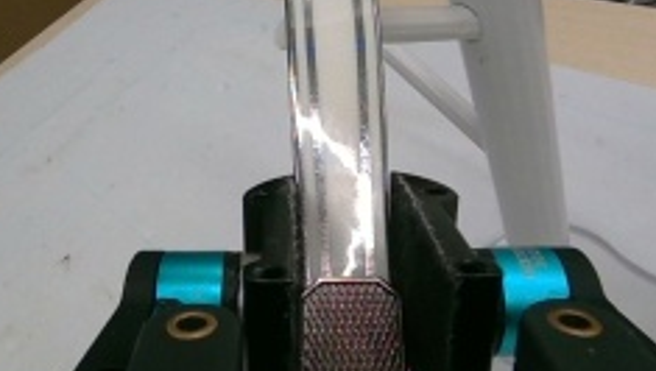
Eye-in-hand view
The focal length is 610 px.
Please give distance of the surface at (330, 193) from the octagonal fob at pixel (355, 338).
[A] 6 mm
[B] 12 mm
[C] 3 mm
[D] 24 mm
D
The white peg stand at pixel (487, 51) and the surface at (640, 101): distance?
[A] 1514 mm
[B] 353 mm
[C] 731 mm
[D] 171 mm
D
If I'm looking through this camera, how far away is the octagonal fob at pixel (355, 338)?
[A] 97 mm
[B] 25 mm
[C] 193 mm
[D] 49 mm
A
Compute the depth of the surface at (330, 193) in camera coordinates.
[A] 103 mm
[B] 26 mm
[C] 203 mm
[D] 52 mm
A
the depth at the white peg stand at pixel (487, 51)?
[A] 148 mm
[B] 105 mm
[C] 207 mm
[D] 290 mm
A
